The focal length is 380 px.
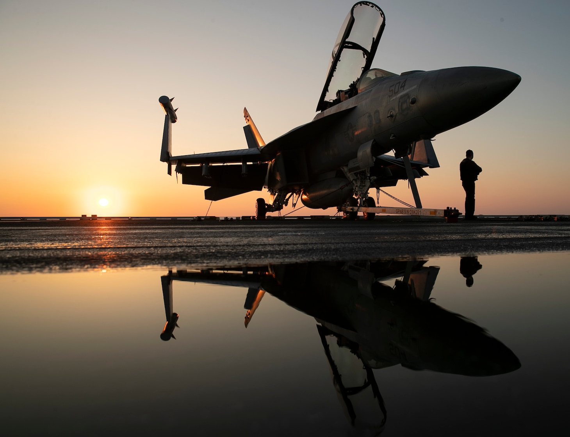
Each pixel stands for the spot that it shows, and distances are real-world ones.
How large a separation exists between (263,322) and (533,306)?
3.21 feet

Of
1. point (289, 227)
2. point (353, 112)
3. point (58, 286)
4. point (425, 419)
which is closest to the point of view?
point (425, 419)

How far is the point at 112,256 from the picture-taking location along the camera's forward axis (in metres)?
3.09

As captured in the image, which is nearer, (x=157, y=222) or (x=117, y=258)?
(x=117, y=258)

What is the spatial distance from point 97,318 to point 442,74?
8.57 m

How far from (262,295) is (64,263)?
181cm

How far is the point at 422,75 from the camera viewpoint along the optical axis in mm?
8758

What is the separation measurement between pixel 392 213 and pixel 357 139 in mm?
2661

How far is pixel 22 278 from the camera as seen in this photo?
2.04 m

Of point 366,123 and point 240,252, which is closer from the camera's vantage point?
point 240,252

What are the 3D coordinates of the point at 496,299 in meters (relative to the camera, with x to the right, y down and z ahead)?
(0.81, 0.31, 1.46)

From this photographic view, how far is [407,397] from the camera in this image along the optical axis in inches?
25.9

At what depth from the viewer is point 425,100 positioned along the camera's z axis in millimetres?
8297

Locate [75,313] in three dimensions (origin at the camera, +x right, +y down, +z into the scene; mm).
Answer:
(-717, 325, 1297)

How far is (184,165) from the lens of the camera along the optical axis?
19.9 meters

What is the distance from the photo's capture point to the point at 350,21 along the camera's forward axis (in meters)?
11.4

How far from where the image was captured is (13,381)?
2.36ft

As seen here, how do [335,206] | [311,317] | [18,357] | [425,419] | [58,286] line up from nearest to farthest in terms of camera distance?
[425,419], [18,357], [311,317], [58,286], [335,206]

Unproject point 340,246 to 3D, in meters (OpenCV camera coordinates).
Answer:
(0.57, 0.29, 3.94)

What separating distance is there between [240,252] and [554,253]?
2749 mm

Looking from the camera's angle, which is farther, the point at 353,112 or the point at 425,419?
the point at 353,112

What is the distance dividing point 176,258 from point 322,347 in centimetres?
216

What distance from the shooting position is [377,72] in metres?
10.7
